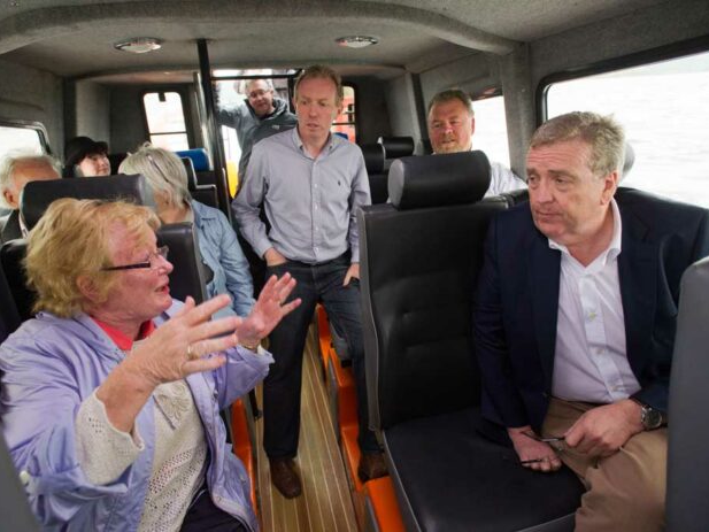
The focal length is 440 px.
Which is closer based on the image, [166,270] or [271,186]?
[166,270]

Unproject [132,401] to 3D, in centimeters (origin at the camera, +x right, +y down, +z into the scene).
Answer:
(-41, 25, 82)

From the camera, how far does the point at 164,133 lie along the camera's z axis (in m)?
6.96

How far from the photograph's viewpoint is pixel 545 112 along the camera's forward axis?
12.0 ft

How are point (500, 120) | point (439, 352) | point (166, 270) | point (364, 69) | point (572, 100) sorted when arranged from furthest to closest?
1. point (364, 69)
2. point (500, 120)
3. point (572, 100)
4. point (439, 352)
5. point (166, 270)

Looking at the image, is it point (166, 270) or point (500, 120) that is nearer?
point (166, 270)

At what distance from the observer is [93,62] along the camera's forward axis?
474 centimetres

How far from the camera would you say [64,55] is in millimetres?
4294

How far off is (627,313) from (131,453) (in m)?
1.37

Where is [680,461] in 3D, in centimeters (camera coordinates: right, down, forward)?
(51, 31, 71)

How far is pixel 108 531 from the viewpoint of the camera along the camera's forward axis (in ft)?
3.36

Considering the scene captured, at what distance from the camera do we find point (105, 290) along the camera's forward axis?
1.14 metres

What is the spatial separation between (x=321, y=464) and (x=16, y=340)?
1778mm

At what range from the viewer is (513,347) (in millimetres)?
1537

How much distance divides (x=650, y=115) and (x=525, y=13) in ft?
3.34

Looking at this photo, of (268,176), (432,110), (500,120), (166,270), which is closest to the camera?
(166,270)

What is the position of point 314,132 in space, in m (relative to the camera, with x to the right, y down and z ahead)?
(-0.20, -0.66, 2.20)

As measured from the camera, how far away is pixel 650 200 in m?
1.43

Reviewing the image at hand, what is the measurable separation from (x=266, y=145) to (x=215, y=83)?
422 cm

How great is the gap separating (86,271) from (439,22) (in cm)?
308

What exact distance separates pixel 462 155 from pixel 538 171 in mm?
318

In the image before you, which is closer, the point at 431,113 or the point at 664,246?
the point at 664,246

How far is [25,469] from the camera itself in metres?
0.80
